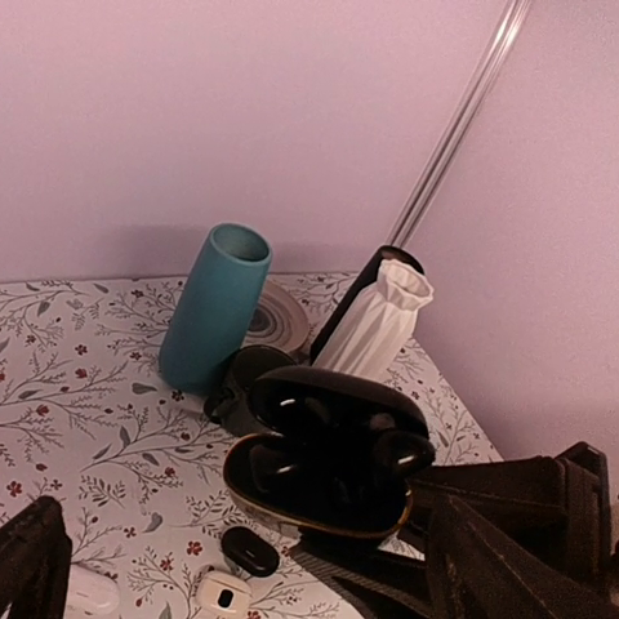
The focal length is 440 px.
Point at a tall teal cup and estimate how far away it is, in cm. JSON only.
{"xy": [222, 289], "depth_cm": 45.1}
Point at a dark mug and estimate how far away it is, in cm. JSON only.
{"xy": [226, 406], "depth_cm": 49.9}
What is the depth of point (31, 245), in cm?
57.5
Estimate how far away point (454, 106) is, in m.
0.70
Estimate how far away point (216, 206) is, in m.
0.67
